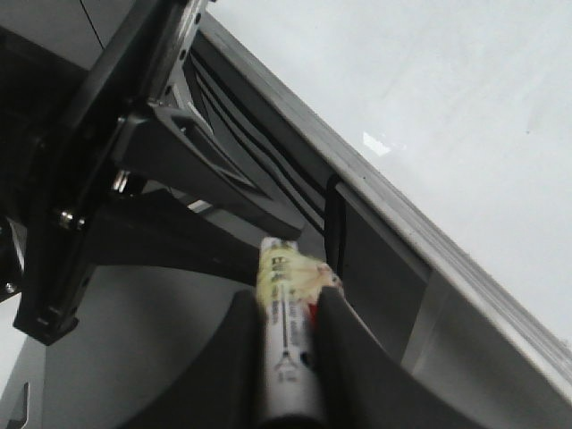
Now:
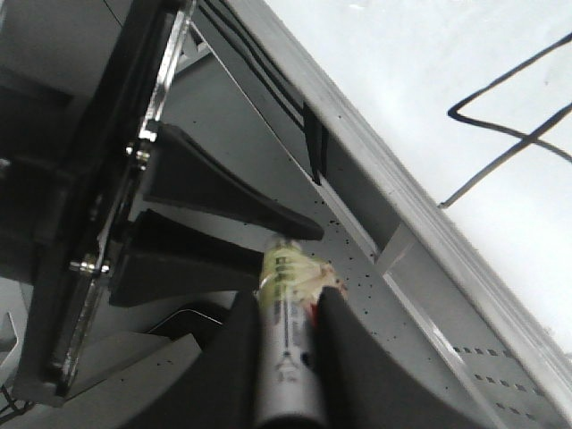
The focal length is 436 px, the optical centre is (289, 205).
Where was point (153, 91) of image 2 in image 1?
moved
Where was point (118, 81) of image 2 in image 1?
moved
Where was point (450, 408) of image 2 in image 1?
on the gripper
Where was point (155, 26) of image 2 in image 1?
moved
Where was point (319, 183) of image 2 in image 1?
hidden
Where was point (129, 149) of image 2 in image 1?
moved
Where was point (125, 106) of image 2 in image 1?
moved
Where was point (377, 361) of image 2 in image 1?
on the gripper
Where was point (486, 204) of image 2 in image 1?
[494, 233]
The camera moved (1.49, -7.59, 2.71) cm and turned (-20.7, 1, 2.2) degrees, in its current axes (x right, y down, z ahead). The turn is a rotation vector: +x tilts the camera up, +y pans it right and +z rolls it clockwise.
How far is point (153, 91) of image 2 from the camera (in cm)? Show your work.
Same point in image 1: it moved, so can't triangulate
Depth by eye: about 15.1 cm
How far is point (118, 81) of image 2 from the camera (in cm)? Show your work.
Same point in image 1: it moved, so can't triangulate
Depth by eye: about 13.8 cm
